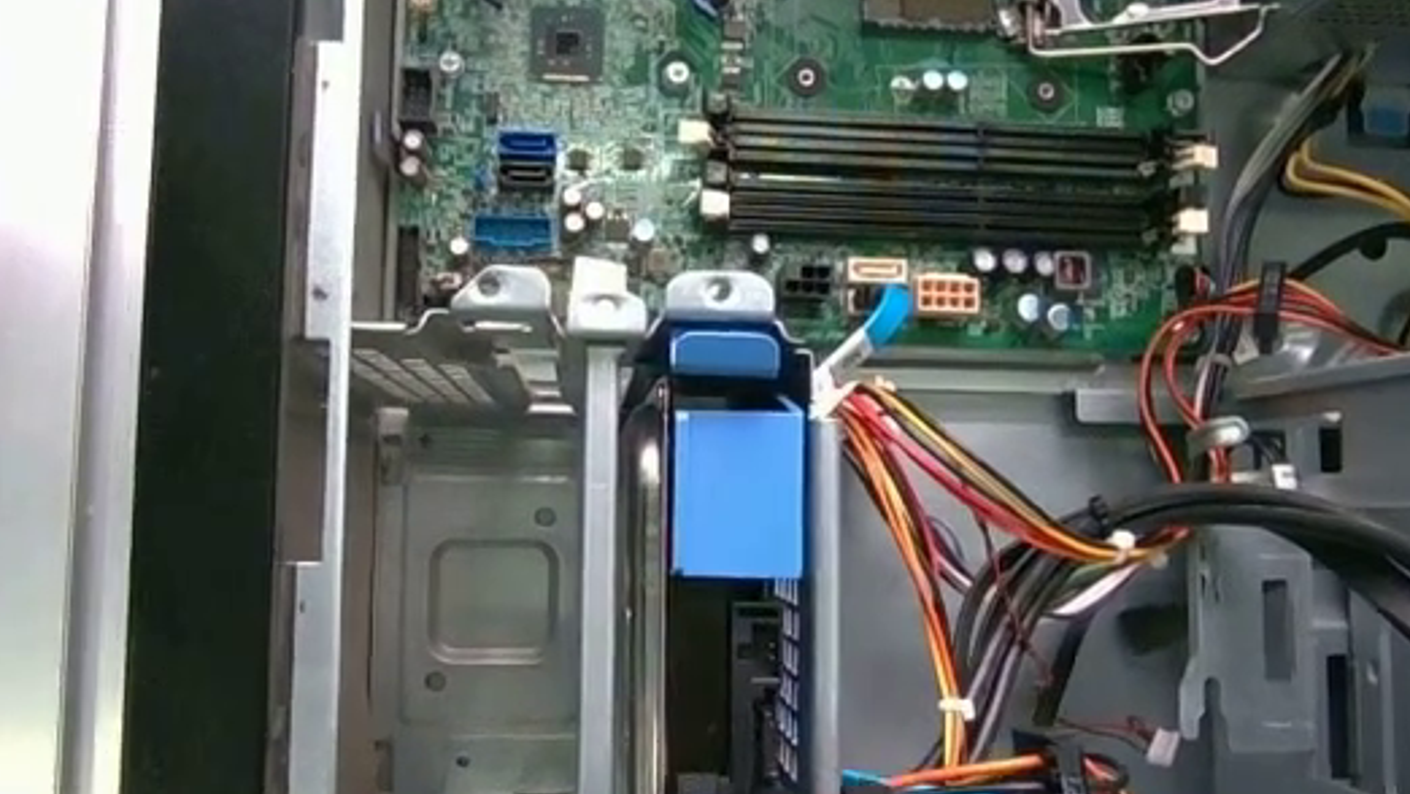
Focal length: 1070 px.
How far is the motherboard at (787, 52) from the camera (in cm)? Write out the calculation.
True size ≈ 24.2 cm
Opposite edges: (401, 52), (1181, 52)
Size in the image = 1181 − 401 = 780 px
Distance = focal length × true size ÷ size in the image = 1070 × 24.2 ÷ 780 = 33.2 cm
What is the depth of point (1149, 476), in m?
0.343
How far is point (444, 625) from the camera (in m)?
0.320
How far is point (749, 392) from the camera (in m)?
0.176
